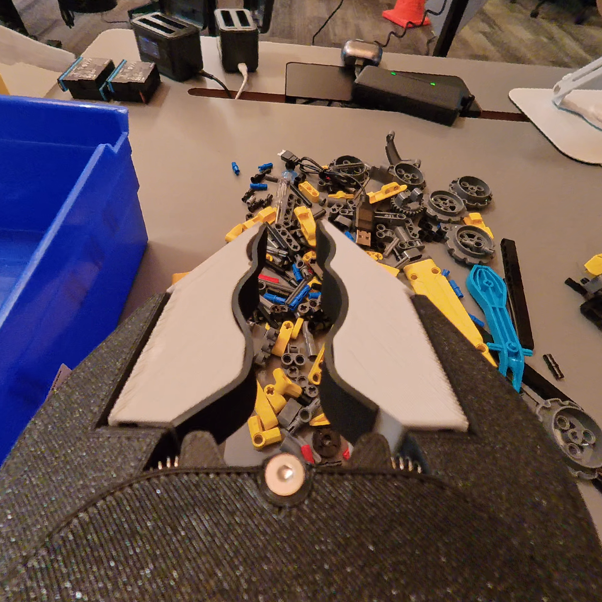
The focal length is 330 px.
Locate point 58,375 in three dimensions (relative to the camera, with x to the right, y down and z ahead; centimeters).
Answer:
(-11.3, 3.2, 15.7)

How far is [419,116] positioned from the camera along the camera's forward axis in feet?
1.26

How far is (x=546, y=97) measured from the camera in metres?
0.44

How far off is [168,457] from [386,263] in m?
0.23

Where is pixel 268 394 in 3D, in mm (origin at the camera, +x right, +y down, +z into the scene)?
(-19, 51, 201)

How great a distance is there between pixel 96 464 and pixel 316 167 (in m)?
0.29

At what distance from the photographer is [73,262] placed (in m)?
0.15

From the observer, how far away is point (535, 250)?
0.29m

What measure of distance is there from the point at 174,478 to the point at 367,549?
0.096 ft

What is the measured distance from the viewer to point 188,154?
31.2 cm

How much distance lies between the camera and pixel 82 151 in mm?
191

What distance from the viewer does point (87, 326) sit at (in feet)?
0.57

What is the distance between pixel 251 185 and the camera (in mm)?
291

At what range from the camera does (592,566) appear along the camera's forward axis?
0.05 m

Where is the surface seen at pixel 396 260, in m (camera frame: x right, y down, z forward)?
(0.077, -0.036, 0.270)

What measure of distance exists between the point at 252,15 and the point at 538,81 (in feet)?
1.41

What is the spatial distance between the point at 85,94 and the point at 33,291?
345 millimetres

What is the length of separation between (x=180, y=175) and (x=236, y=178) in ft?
0.17
